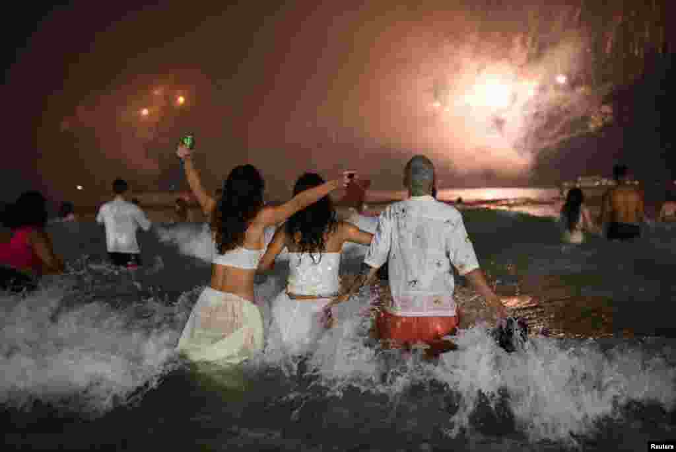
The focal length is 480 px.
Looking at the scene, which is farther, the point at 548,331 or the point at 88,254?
the point at 88,254

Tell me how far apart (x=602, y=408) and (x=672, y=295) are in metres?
5.25

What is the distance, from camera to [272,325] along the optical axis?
14.7 ft

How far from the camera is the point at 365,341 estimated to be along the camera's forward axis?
4.14 m

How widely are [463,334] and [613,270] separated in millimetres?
7561

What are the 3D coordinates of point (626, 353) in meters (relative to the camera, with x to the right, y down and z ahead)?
(2.61, 1.16, 4.36)

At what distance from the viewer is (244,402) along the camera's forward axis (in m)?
3.73

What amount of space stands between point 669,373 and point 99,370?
4.78 m

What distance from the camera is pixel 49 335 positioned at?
501 centimetres

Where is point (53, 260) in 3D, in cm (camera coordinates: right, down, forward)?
(-352, 42, 597)

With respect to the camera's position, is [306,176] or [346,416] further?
[306,176]

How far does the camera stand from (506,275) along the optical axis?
9875 mm

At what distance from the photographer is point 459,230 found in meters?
3.56

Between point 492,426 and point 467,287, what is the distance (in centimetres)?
523

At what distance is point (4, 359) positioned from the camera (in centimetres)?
430

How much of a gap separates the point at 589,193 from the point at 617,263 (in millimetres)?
37523

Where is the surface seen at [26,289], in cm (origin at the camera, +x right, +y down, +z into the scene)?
(-373, 75, 577)

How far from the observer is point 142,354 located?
458cm

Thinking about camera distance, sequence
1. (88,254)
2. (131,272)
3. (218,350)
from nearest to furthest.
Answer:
(218,350)
(131,272)
(88,254)

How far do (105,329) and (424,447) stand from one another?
387cm

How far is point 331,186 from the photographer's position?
156 inches

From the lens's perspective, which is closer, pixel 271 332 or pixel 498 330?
pixel 498 330

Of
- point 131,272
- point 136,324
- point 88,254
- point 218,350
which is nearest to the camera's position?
point 218,350
